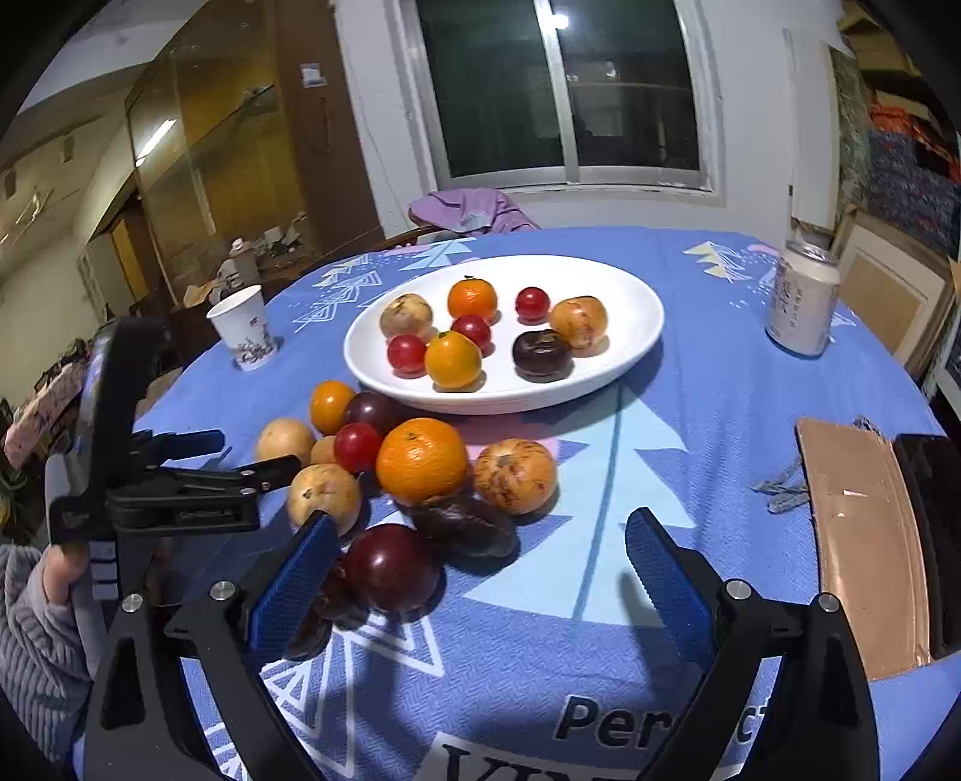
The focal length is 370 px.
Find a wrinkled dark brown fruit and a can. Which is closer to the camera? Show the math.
Wrinkled dark brown fruit: pixel (462, 524), depth ~ 14.4 cm
Can: pixel (792, 315), depth ~ 22.1 cm
Compare the depths: 14.4 < 22.1
Answer: wrinkled dark brown fruit
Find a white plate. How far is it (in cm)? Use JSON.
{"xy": [635, 310], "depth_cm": 28.3}
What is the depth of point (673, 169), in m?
1.07
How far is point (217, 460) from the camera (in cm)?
25.2
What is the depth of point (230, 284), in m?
1.16
